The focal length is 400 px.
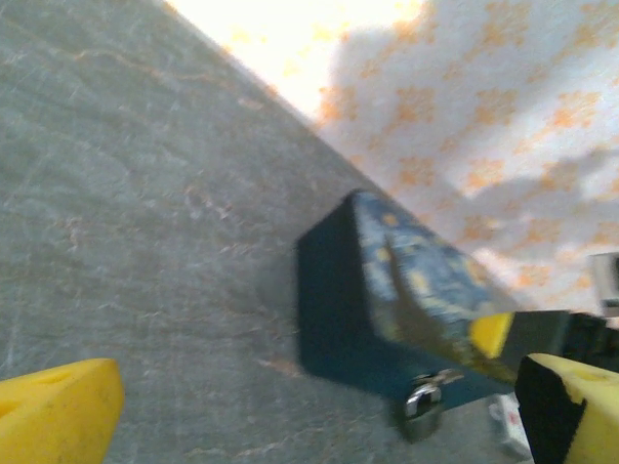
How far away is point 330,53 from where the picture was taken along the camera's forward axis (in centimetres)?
46.4

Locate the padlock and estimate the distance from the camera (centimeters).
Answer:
[425, 407], 29.2 centimeters

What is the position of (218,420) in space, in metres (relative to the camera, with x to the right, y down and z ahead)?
(-0.050, 0.104, 0.221)

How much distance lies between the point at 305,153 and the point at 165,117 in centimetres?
16.9

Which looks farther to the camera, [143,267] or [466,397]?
[466,397]

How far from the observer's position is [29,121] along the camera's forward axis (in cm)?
24.5

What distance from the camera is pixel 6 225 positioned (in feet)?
0.670

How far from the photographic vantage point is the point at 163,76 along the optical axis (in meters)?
0.358

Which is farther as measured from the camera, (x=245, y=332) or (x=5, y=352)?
(x=245, y=332)

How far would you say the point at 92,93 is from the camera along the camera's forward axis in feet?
0.955

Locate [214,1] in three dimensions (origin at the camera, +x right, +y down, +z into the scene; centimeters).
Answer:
(-10.5, -25.5, 44.0)

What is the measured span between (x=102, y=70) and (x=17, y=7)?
0.066 m

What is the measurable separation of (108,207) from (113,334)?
82 mm

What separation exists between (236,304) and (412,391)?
5.61 inches

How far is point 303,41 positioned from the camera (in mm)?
458

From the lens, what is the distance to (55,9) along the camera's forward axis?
1.032 ft

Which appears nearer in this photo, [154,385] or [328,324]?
[154,385]

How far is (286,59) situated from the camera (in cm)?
47.3
